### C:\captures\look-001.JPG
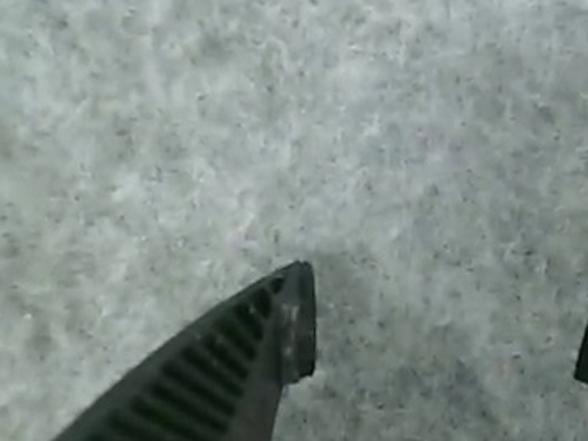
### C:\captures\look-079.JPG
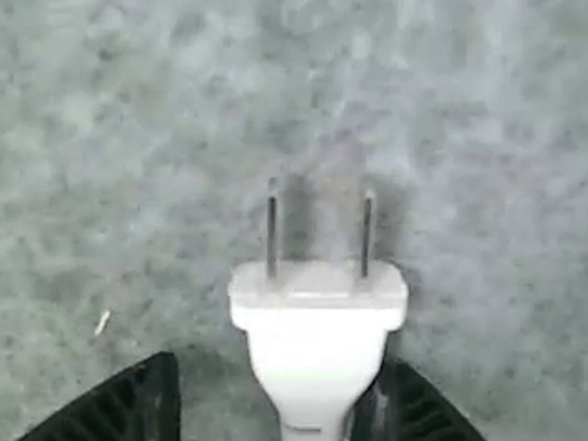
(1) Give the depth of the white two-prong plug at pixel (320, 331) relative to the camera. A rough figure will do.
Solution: 105mm
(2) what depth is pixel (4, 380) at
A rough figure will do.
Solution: 121mm
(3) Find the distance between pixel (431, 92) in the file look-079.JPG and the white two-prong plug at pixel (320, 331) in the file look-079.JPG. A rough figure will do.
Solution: 36mm
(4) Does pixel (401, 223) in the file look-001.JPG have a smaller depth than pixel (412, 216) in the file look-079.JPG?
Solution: no
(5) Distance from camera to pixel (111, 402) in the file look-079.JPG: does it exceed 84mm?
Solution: yes
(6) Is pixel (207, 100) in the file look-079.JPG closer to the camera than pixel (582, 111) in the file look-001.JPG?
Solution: yes
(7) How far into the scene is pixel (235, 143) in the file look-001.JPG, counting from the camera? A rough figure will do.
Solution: 134mm
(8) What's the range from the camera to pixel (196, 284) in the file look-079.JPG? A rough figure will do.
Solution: 114mm
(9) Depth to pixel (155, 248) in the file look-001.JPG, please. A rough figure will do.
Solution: 131mm
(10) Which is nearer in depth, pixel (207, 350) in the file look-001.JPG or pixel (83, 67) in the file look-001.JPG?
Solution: pixel (207, 350) in the file look-001.JPG
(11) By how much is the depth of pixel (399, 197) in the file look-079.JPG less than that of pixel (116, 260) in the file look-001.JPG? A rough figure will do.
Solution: 22mm
